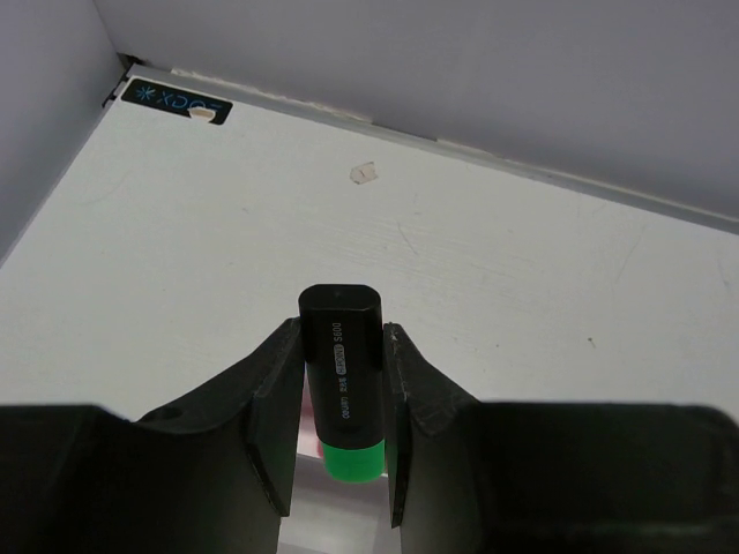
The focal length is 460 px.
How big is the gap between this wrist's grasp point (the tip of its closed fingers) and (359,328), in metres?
0.017

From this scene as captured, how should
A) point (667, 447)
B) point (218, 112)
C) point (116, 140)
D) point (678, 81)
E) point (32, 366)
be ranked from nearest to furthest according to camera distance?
1. point (667, 447)
2. point (32, 366)
3. point (678, 81)
4. point (116, 140)
5. point (218, 112)

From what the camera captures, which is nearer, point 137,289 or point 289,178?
point 137,289

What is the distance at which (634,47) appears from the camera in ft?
1.237

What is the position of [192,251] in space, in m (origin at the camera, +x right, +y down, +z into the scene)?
(-0.149, -0.027, 0.400)

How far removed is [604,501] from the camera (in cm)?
3.0

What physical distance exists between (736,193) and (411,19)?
1.292 feet

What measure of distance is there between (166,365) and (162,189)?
17.1 centimetres

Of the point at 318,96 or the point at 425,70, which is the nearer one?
the point at 425,70

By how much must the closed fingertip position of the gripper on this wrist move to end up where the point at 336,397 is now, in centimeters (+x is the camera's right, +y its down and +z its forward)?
(-0.3, 2.3, 0.5)

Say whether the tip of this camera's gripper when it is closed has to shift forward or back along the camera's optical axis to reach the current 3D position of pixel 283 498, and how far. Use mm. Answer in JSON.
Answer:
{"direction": "back", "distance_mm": 42}

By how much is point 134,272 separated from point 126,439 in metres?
0.384

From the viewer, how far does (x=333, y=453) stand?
0.580 ft

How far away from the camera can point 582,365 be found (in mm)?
394

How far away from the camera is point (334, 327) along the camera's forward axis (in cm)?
13.5

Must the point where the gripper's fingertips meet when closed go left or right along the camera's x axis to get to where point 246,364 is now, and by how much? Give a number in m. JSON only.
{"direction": "left", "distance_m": 0.021}

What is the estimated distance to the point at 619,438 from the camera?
0.033 m

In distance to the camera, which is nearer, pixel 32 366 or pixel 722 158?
pixel 32 366

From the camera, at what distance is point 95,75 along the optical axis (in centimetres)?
48.7

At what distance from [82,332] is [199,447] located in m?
0.367

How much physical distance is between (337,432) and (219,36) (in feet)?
1.481

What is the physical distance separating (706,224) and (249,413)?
57.4 centimetres

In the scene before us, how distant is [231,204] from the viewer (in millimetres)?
426

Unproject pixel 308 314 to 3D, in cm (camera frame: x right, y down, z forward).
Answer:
(-1.5, 1.0, 13.4)

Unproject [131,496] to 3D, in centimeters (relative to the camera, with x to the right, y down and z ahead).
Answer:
(-2.3, 2.1, 4.4)

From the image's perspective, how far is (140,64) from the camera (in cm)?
51.8

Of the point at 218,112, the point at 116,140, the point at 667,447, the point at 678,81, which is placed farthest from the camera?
the point at 218,112
